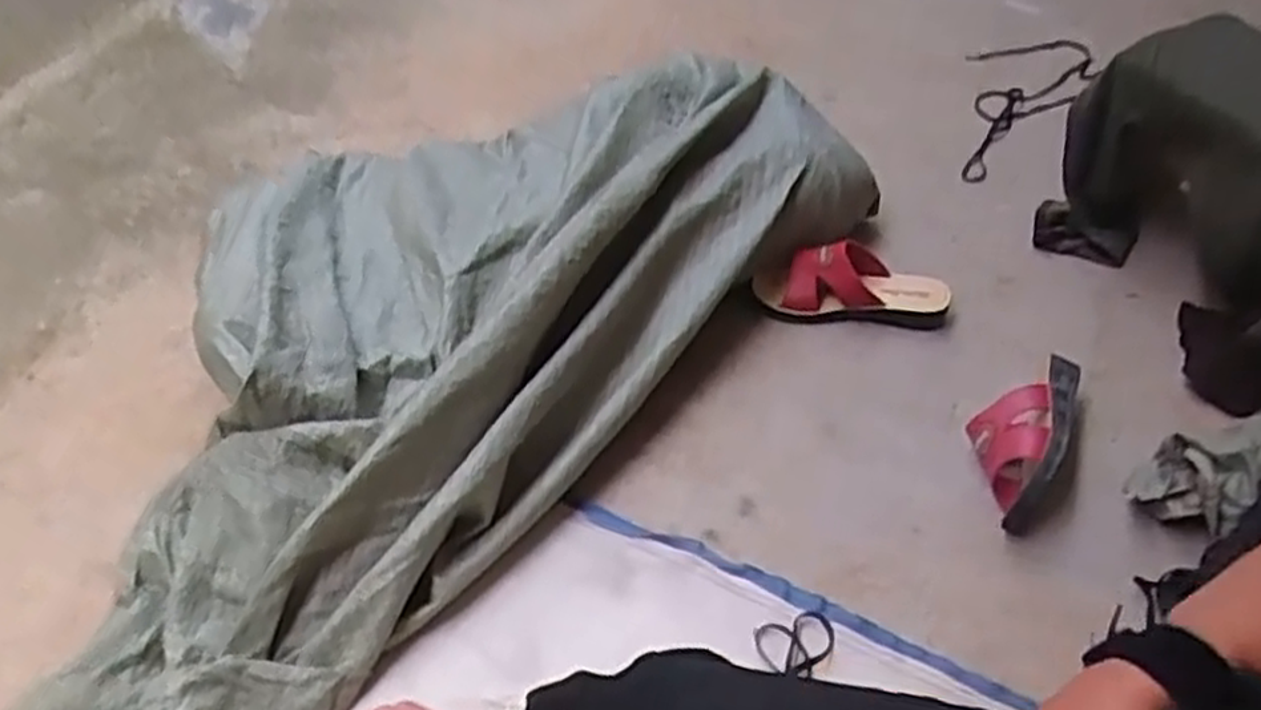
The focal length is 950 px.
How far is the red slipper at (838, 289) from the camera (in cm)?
118.3
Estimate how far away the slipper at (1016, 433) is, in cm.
99.3
